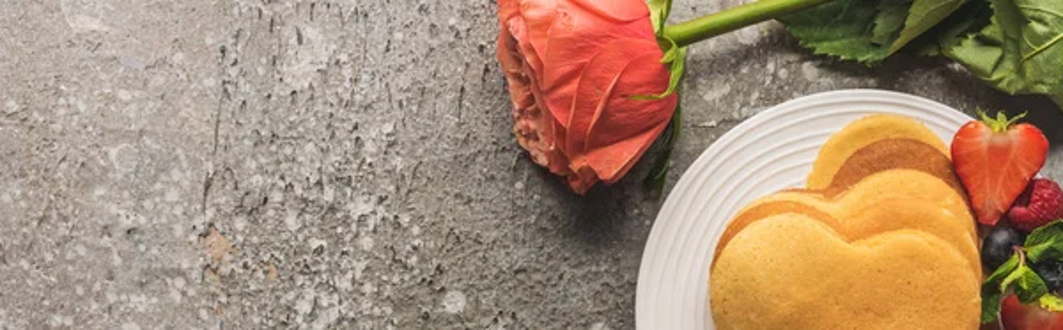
Depth to the strawberry at pixel (996,162), please. (Unit: centimetres) Reply in plain English. I'd say 61.6 centimetres.
Would you say the golden brown pancake at pixel (867,219) sits under 90 centimetres away from the camera? True or false? true
From this vantage point, how far off is the mint leaf at pixel (996,288) in centimetres? Reply in plain English. 61.8 centimetres.
In the actual world, the spot at (987,180) is how far from the rose petal at pixel (617,109) in centimetres? Reply in plain English. About 13.8 centimetres.
What is the direct line distance between the golden brown pancake at pixel (867,219) and the spot at (473,158) in centimetres? Reply in plain English. It's about 15.0 centimetres.
